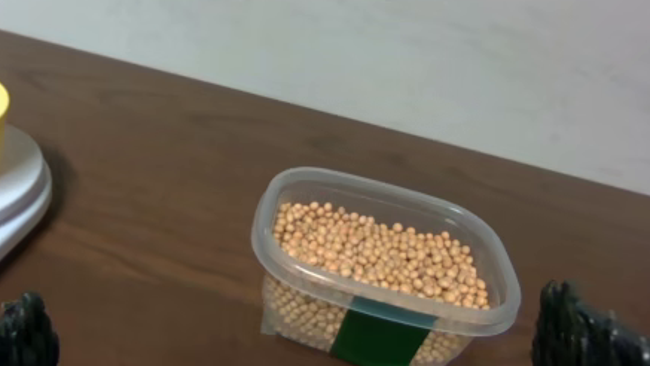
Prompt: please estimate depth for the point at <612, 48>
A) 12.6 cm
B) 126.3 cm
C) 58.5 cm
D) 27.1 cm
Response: C)

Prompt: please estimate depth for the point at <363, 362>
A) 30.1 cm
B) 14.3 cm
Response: A)

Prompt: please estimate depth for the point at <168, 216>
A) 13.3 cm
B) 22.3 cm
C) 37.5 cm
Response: C)

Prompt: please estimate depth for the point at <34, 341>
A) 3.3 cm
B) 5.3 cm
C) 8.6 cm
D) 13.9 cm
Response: C)

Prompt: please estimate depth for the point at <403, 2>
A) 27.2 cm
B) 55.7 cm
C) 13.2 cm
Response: B)

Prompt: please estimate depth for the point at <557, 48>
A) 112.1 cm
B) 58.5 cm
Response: B)

